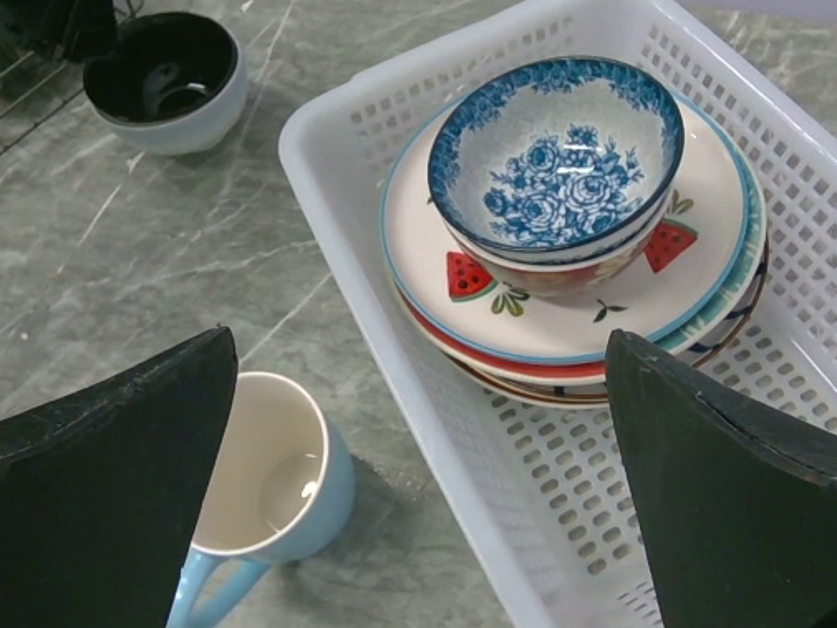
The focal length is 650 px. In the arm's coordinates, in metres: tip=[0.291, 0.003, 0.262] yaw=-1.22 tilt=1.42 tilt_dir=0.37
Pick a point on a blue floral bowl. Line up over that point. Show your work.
Blue floral bowl: pixel (554, 161)
Going straight down, the gripper lands at: (470, 490)
Offset right in the picture ≈ 0.049 m
Offset up in the picture ≈ 0.168 m
Picture right, in the arm's axes = (cos(yaw), sin(yaw)) = (cos(-1.22), sin(-1.22)) = (0.344, -0.939)
Picture up, in the arm's axes = (-sin(yaw), cos(yaw)) = (0.939, 0.344)
Move = offset right × picture right + offset up × picture up = 0.049 × (0.344, -0.939) + 0.168 × (0.939, 0.344) = (0.175, 0.012) m
Target = tip + move = (0.291, 0.003) + (0.175, 0.012) = (0.466, 0.015) m
Length of the move = √(0.175² + 0.012²) = 0.175 m
Lined up before moving (within 0.02 m)? 0.175 ≥ 0.02, so no
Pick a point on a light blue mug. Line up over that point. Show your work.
Light blue mug: pixel (279, 501)
Going straight down, the gripper lands at: (470, 490)
Offset right in the picture ≈ -0.119 m
Offset up in the picture ≈ 0.016 m
Picture right, in the arm's axes = (cos(yaw), sin(yaw)) = (cos(-1.22), sin(-1.22)) = (0.344, -0.939)
Picture up, in the arm's axes = (-sin(yaw), cos(yaw)) = (0.939, 0.344)
Move = offset right × picture right + offset up × picture up = -0.119 × (0.344, -0.939) + 0.016 × (0.939, 0.344) = (-0.026, 0.117) m
Target = tip + move = (0.291, 0.003) + (-0.026, 0.117) = (0.265, 0.120) m
Length of the move = √((-0.026)² + 0.117²) = 0.120 m
Lined up before moving (within 0.02 m)? 0.120 ≥ 0.02, so no
